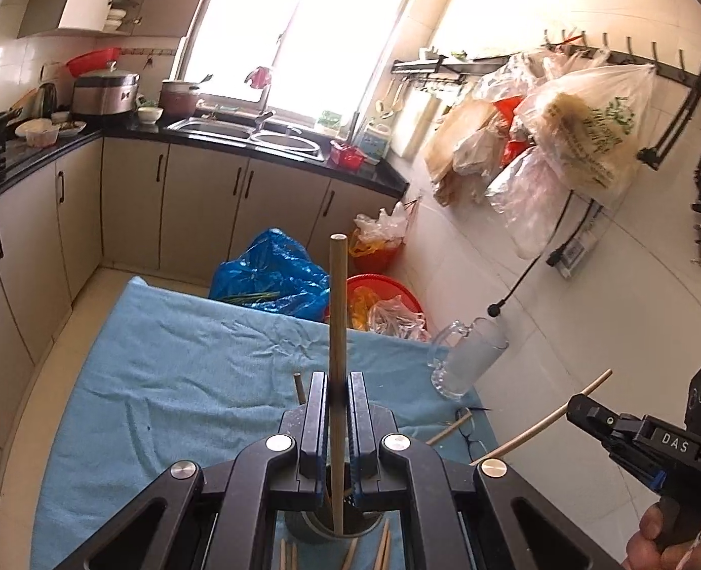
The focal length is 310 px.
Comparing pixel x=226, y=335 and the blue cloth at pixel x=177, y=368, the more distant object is pixel x=226, y=335.
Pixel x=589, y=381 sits 45 centimeters from the camera.
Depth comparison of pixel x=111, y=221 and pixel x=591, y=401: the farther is pixel x=111, y=221.
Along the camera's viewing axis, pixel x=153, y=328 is 41 centimeters out.
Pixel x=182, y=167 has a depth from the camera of 113 centimeters.
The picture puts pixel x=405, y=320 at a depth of 96 centimeters.
